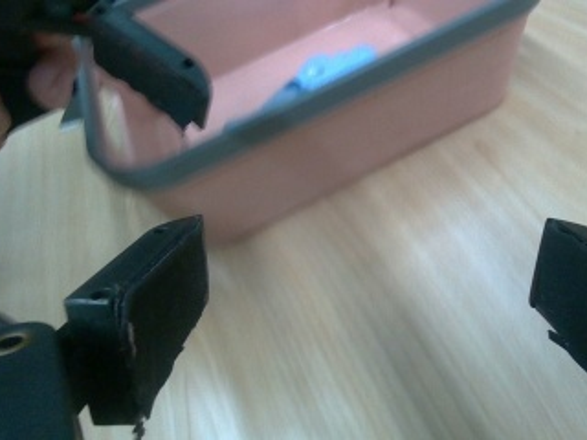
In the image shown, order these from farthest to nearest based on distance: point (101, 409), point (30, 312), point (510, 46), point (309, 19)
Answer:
1. point (309, 19)
2. point (30, 312)
3. point (510, 46)
4. point (101, 409)

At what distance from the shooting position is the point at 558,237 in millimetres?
74

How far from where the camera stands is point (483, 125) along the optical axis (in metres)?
0.261

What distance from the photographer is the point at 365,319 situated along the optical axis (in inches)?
8.37

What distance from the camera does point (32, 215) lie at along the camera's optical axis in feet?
1.083

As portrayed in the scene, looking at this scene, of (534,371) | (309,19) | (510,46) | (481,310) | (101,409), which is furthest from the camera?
(309,19)

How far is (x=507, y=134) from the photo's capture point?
25.2cm

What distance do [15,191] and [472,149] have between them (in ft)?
1.191

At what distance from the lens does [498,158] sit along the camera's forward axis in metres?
0.244

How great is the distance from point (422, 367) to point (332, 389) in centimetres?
4.6

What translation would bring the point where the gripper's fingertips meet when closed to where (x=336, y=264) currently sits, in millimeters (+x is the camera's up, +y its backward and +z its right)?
(-20, -124, 7)

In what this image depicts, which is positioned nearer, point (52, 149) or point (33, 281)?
point (33, 281)

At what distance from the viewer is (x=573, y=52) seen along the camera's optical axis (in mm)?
275

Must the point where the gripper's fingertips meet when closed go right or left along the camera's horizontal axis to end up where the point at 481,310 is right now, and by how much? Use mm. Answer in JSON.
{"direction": "right", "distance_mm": 78}

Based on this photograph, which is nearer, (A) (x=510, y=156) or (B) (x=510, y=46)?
(B) (x=510, y=46)

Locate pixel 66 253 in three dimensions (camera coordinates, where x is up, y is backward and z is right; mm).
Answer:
(-24, -298, -160)

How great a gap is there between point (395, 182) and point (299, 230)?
0.227 ft

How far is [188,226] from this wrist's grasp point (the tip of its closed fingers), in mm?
48

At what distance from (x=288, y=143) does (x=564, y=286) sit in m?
0.154

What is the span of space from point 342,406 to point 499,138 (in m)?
0.193

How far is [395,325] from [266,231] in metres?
0.102

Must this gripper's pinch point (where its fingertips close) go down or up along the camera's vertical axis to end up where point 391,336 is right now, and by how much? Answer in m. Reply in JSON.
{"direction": "down", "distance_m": 0.054}

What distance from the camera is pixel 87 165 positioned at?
1.136ft

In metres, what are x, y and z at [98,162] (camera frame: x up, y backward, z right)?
(0.028, -0.202, -0.094)

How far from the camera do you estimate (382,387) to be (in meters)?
0.192

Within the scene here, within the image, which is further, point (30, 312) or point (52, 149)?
point (52, 149)

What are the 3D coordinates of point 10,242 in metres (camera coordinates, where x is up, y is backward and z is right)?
(-0.017, -0.320, -0.212)
